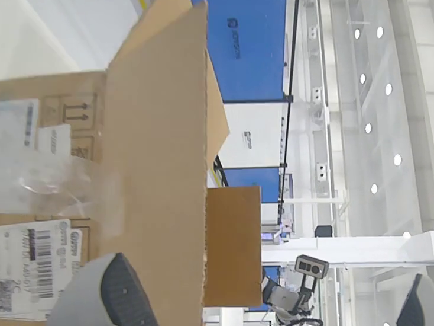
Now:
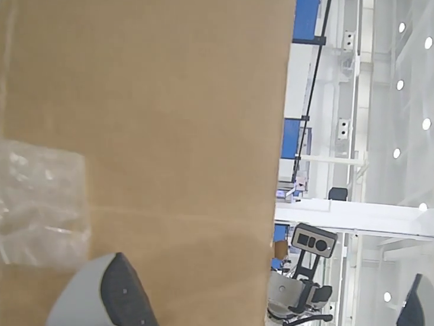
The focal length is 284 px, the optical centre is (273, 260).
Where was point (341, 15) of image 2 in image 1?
[307, 73]
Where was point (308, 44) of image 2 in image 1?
[277, 102]
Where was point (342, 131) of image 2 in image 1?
[320, 174]
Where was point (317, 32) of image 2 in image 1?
[285, 91]
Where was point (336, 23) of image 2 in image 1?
[303, 81]
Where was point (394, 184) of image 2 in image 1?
[376, 217]
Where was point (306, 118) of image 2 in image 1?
[284, 165]
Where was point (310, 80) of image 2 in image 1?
[284, 132]
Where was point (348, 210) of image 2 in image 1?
[336, 245]
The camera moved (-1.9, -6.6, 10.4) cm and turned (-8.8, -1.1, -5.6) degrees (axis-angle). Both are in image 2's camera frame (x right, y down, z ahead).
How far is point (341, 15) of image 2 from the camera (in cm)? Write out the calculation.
Match in image 1: (307, 73)
Lens distortion: too large to triangulate
Depth by eye ≈ 570.9 cm
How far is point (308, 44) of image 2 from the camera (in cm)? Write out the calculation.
Match in image 1: (277, 102)
Lens distortion: too large to triangulate
Depth by eye ≈ 257.1 cm
